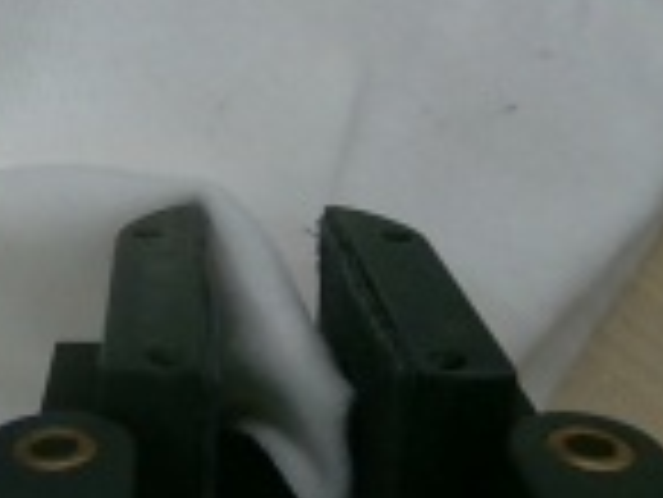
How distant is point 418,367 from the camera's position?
7.6 centimetres

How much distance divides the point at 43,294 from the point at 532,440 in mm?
85

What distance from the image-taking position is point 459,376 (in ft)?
0.250

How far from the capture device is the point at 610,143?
176mm

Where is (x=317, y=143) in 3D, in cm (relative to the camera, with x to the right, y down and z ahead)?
(-0.3, -1.8, 16.7)

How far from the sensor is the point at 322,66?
0.175m

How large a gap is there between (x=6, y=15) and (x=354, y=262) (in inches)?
4.08

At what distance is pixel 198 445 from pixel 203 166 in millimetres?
94

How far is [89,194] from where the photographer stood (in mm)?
140

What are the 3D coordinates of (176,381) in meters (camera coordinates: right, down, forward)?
(-0.012, 0.010, 0.073)

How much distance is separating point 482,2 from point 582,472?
0.432 ft

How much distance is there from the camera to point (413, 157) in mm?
170

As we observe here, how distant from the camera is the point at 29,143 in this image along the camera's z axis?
0.160m

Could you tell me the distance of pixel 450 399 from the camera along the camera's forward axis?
0.250 ft

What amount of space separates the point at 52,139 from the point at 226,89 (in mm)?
31

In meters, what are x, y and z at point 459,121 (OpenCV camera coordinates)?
(0.021, -0.022, 0.175)

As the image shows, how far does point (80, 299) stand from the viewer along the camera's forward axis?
0.451 feet

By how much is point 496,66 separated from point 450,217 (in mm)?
35
